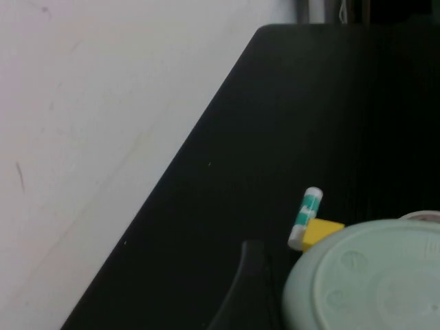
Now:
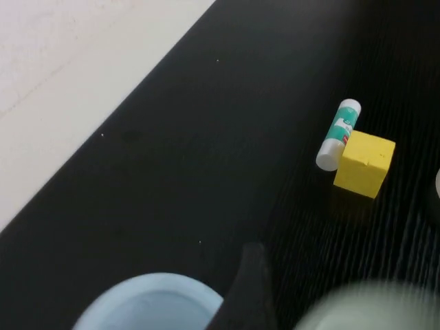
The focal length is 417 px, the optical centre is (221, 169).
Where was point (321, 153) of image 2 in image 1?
[290, 238]
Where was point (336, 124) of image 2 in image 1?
[301, 211]
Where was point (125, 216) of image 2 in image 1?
[146, 309]
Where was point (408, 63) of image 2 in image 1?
[363, 142]
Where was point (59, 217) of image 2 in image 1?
[97, 317]
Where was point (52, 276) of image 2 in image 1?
out of view
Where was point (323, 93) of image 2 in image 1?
[294, 179]
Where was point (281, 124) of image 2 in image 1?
[262, 212]
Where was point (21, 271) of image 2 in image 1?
out of view
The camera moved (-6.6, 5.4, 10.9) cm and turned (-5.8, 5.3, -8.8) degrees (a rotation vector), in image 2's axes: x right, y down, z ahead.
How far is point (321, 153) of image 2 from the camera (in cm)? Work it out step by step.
Match in image 1: (290, 238)
Lens distortion: small
With the camera's turn undone = (290, 238) rotated by (5.8, -5.3, 8.8) degrees = (242, 201)
Shift in x = 242 - 321 = -79 px
Pixels from centre = 242 - 221 = 21 px
Depth = (focal length × move right - pixels from centre × move ahead) / shift = (417 × (-6.6) - 21 × 10.9) / (-79) = (-2752.2 - 228.9) / (-79) = -2981.1 / (-79) = 37.7 cm
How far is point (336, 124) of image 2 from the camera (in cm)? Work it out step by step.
Match in image 1: (301, 211)
Lens distortion: small
With the camera's turn undone = (301, 211) rotated by (5.8, -5.3, 8.8) degrees = (257, 177)
Shift in x = 257 - 336 = -79 px
Pixels from centre = 257 - 221 = 36 px
Depth = (focal length × move right - pixels from centre × move ahead) / shift = (417 × (-6.6) - 36 × 10.9) / (-79) = (-2752.2 - 392.4) / (-79) = -3144.6 / (-79) = 39.8 cm
